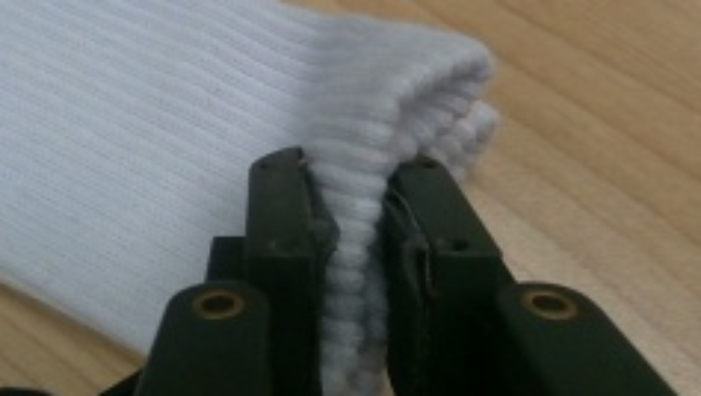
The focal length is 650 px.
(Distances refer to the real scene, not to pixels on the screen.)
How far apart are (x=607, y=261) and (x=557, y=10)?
0.055 metres

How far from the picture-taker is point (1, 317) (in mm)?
111

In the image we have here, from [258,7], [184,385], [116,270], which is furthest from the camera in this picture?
[258,7]

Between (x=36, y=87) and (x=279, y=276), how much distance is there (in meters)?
0.064

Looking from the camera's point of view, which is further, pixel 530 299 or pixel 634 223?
pixel 634 223

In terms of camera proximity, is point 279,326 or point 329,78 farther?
point 329,78

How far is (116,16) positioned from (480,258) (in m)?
0.083

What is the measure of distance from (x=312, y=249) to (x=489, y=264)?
2.0 centimetres

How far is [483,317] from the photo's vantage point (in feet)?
0.252

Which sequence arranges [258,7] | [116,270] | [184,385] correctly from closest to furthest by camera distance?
[184,385]
[116,270]
[258,7]

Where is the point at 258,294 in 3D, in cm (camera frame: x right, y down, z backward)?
(-1.0, 1.1, -7.1)

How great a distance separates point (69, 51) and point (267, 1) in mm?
38

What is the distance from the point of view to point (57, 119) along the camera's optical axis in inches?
4.13

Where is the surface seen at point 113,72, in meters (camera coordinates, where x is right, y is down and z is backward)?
(-0.042, -0.022, -0.110)

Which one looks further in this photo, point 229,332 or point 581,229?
point 581,229

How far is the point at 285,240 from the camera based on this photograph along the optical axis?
0.078 meters

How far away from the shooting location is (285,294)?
0.075 m

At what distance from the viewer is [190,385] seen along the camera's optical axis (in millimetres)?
58

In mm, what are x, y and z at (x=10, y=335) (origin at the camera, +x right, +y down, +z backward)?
(-62, 25, -113)

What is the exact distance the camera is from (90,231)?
9.7 cm

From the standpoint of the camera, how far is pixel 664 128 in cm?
13.4

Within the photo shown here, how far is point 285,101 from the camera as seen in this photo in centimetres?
10.9

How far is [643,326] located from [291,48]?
0.080 meters
